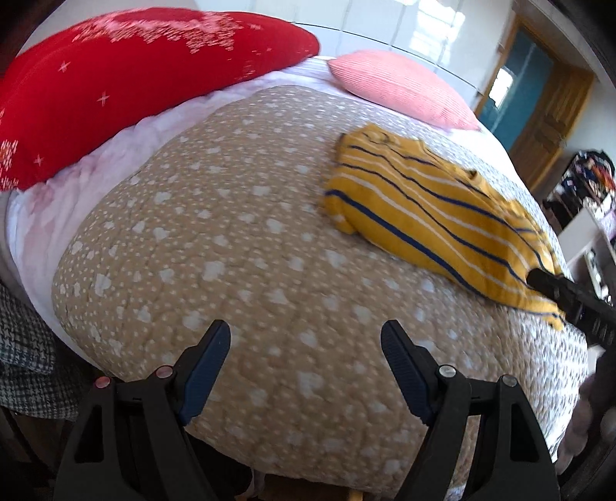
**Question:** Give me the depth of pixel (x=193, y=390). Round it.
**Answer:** 7 centimetres

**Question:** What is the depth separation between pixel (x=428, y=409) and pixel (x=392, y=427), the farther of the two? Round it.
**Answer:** 6 centimetres

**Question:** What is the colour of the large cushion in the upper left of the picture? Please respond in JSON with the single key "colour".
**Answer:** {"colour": "red"}

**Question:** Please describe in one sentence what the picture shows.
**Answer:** The picture shows a bed with a patterned quilt, two cushions and a crumpled striped cloth, with dark gripper fingers visible in the foreground.

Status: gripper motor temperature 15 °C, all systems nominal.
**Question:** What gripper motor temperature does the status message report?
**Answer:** The reported gripper motor temperature is 15 °C.

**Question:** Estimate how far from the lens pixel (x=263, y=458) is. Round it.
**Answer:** 11 centimetres

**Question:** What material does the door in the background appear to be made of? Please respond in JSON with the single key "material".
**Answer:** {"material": "wood"}

